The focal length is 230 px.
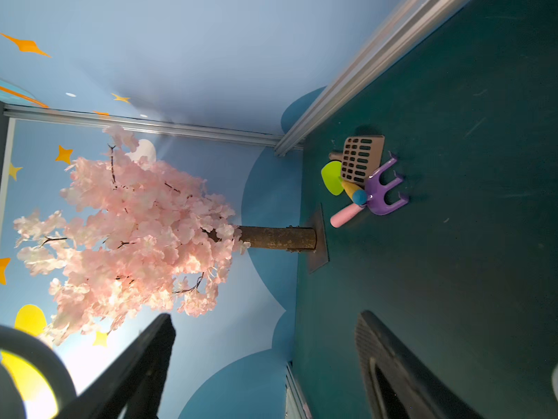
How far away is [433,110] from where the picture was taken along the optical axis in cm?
30.8

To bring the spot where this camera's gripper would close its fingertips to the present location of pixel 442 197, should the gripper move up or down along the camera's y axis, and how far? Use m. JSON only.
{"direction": "up", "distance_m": 0.059}

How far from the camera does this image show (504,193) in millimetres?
231

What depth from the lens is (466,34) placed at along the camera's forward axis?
0.881 ft

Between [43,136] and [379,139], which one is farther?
[43,136]

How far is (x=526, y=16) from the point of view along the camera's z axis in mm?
217

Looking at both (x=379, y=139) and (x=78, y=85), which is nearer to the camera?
(x=379, y=139)

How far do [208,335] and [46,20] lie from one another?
2.745 feet

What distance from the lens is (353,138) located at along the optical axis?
45.2 centimetres

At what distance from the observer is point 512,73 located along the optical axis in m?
0.23

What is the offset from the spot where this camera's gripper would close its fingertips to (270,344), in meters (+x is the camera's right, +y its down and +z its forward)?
(-0.028, 0.393, 0.750)

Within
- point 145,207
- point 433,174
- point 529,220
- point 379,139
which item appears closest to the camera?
point 529,220

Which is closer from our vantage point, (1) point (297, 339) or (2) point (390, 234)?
(2) point (390, 234)

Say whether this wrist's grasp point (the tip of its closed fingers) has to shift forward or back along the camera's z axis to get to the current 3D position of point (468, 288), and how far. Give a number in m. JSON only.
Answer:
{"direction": "forward", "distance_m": 0.163}

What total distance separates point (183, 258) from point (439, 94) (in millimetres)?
520

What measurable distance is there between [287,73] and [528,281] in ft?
1.40

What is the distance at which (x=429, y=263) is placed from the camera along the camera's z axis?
306 millimetres

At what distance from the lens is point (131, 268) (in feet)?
1.47

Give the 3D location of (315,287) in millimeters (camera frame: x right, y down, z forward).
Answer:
(95, 189, 644)

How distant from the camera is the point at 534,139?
0.21 m

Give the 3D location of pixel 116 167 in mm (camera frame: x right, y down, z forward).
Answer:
(-389, -95, 524)

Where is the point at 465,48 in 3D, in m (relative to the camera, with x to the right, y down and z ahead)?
(0.206, -0.167, 0.269)

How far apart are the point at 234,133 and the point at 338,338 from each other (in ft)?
2.04

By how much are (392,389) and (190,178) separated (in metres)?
0.64

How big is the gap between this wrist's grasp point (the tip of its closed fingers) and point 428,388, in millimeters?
55

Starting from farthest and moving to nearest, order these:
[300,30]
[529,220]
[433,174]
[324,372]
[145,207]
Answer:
[324,372]
[145,207]
[300,30]
[433,174]
[529,220]

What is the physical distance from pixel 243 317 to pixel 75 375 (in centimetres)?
54.7
